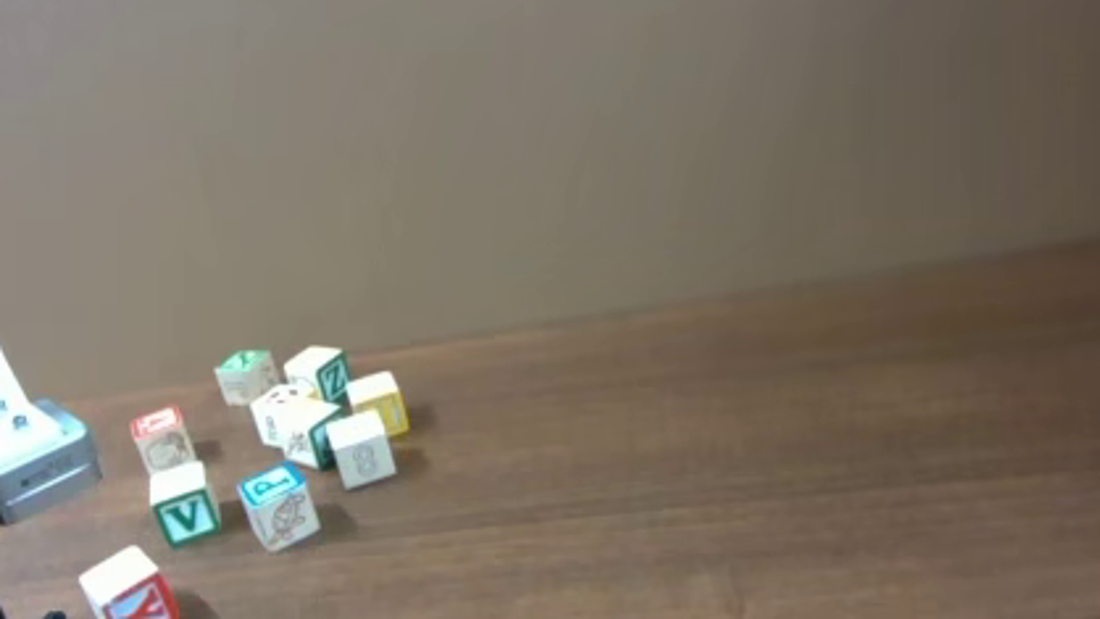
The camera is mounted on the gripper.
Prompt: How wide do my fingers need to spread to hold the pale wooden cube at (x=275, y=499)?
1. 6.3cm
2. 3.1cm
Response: 2. 3.1cm

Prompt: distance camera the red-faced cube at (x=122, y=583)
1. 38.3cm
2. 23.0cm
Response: 1. 38.3cm

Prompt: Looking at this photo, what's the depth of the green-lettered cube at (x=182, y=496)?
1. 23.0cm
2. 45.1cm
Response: 2. 45.1cm

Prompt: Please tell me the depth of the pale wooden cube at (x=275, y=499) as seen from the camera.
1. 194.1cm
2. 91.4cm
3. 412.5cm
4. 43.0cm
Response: 4. 43.0cm

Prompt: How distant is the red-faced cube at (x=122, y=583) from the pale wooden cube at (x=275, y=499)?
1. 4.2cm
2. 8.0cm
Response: 2. 8.0cm

